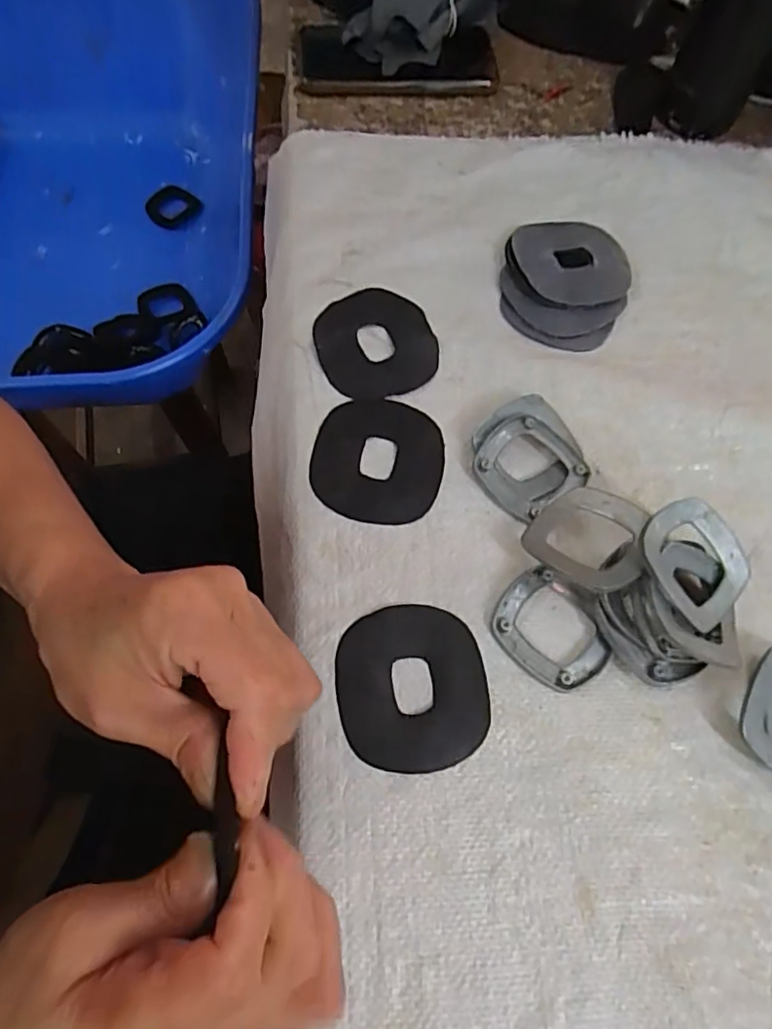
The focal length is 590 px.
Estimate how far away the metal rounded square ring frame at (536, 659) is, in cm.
31.9
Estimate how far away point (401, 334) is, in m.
0.379
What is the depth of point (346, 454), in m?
0.354
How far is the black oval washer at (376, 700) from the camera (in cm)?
30.6
